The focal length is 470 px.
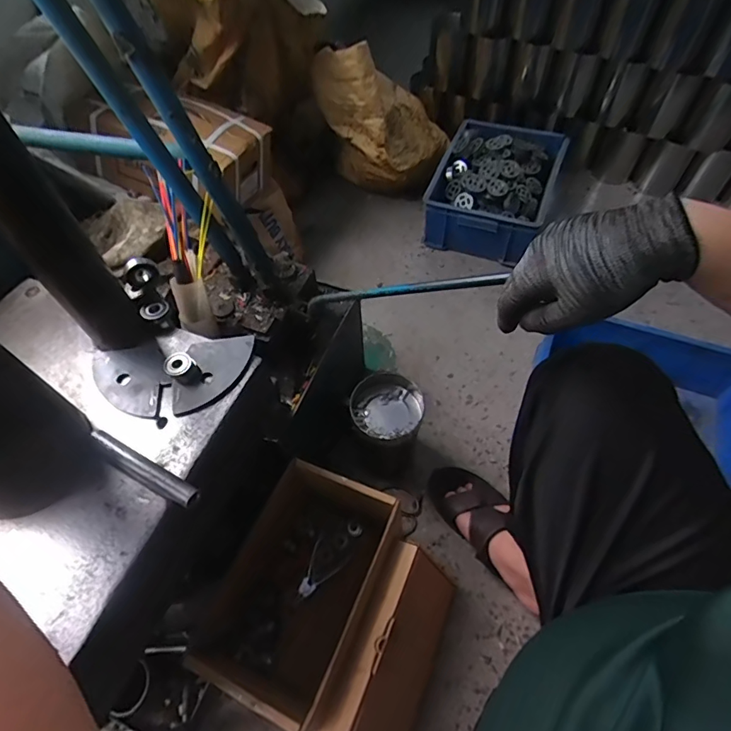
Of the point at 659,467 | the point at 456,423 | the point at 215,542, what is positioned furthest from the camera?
the point at 456,423

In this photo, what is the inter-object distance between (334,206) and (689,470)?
130.8 cm

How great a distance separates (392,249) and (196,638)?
1044mm

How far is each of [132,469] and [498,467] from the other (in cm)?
70.5

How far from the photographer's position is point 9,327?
1.994 feet

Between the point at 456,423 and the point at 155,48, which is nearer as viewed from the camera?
the point at 456,423

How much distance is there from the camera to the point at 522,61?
1.33m

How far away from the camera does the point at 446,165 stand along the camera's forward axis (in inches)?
50.30

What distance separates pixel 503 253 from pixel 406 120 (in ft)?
1.65

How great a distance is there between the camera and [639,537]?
1.361ft

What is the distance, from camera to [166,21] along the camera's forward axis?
1.03 m

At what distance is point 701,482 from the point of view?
42.5cm

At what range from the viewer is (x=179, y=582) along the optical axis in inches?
30.29

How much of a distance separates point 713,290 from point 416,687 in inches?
27.87

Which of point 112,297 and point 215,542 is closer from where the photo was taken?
point 112,297

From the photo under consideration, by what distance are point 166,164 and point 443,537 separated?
76.0 cm

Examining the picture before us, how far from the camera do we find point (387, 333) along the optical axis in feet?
3.76

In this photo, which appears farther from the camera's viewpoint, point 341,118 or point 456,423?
point 341,118

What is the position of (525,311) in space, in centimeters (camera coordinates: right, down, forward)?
(13.9, -4.7, 40.5)

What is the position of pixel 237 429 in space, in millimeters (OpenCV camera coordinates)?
(-231, 115, 840)

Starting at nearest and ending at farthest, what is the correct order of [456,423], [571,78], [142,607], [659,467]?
1. [659,467]
2. [142,607]
3. [456,423]
4. [571,78]

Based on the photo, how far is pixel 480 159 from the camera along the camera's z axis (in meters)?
1.30

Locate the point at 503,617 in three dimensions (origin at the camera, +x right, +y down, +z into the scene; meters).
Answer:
(0.239, 0.437, 0.809)
